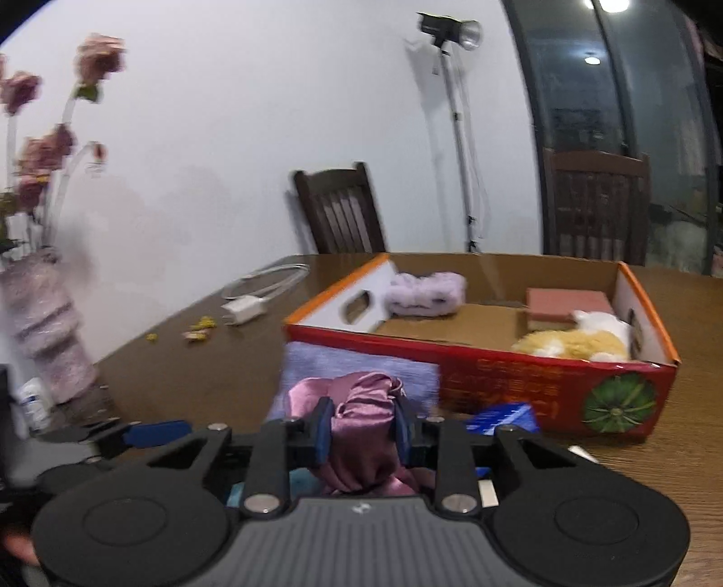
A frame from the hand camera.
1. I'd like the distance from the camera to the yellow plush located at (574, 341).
About 22.4 centimeters
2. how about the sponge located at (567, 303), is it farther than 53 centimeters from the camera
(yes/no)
No
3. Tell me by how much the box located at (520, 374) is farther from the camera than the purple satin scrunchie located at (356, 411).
About 7.6 centimeters
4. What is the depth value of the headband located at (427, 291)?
About 40.6 centimeters
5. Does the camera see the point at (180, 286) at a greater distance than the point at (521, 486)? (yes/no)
Yes
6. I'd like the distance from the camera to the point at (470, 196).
About 175.8 centimeters
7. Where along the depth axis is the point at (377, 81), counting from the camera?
About 122.4 centimeters
